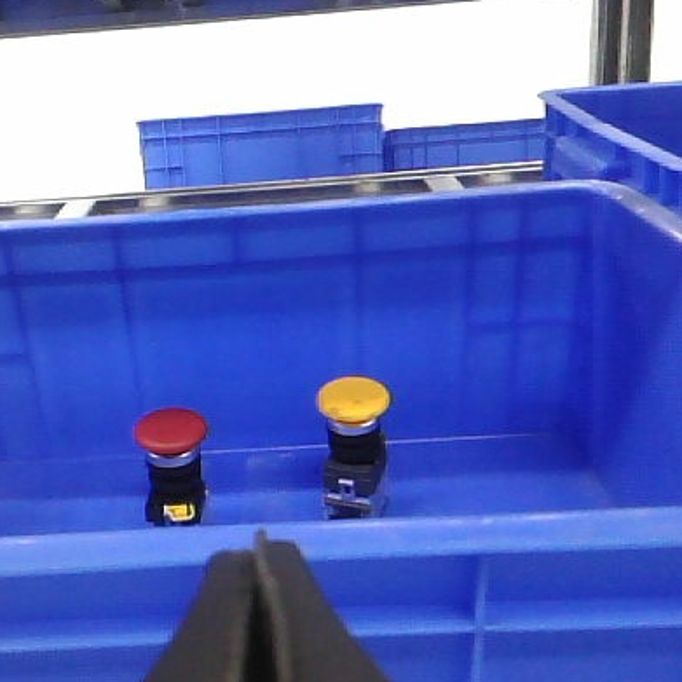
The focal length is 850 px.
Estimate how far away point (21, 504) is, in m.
0.510
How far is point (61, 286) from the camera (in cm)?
50.0
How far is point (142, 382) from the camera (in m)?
0.526
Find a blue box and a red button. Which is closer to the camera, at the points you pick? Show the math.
Blue box: at (157, 600), depth ≈ 21.4 cm
Red button: at (170, 431), depth ≈ 43.4 cm
Compare the depths: 21.4 < 43.4
Closer to the camera: blue box
